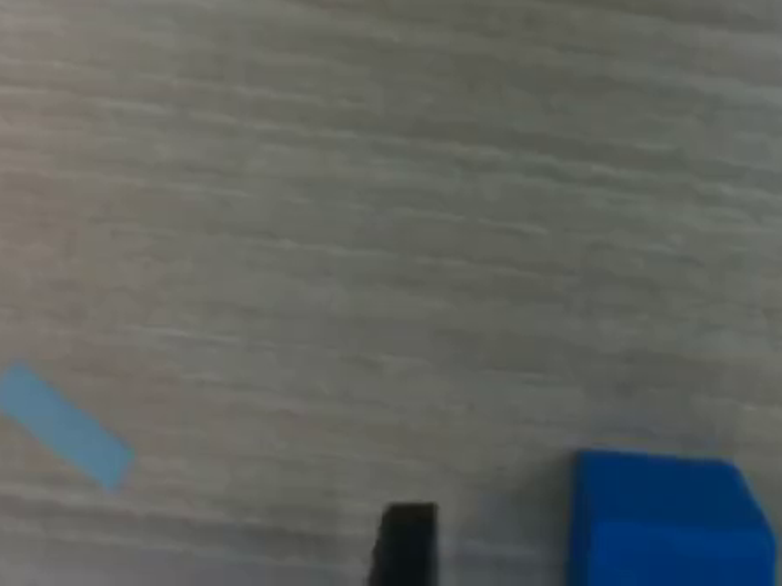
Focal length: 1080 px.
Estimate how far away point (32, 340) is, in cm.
16.5
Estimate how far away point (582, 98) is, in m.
0.164
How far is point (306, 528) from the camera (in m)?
0.170
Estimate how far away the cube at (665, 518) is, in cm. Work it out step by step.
Real size ≈ 2.8 cm
Edge pixels: (572, 518), (766, 518)
Size in pixels = 766 - 572 = 194 px
Depth = focal length · real size / size in pixels = 1080 · 2.8 / 194 = 15.6 cm
